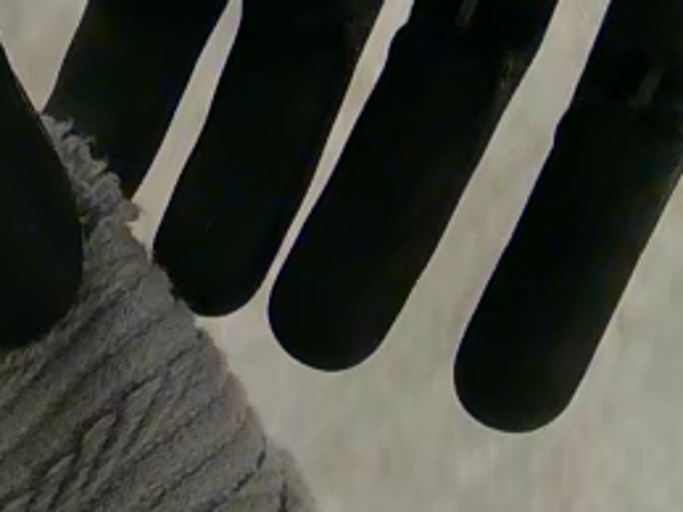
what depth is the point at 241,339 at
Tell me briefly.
Close to 30.3 in.
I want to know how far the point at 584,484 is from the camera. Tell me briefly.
26.2 in.
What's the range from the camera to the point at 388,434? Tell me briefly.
It's 28.1 in away.
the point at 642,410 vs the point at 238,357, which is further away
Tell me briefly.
The point at 238,357 is the farther one.
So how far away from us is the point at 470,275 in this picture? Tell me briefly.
28.5 in, roughly.
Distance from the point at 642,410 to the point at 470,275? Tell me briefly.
Close to 5.5 in.
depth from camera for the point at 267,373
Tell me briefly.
Maybe 29.8 in.
